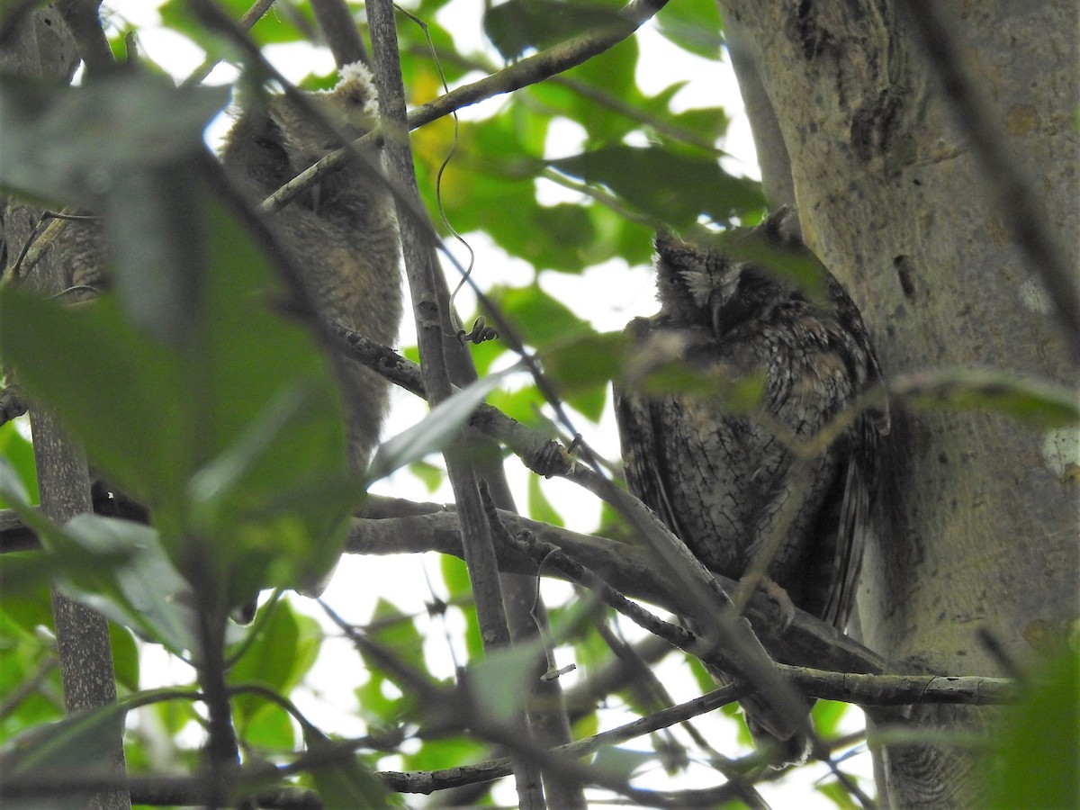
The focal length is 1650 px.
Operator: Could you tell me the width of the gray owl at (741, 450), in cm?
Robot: 10.7
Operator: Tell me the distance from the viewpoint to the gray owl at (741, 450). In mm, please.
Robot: 679
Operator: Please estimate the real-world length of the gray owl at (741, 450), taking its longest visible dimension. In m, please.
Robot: 0.215
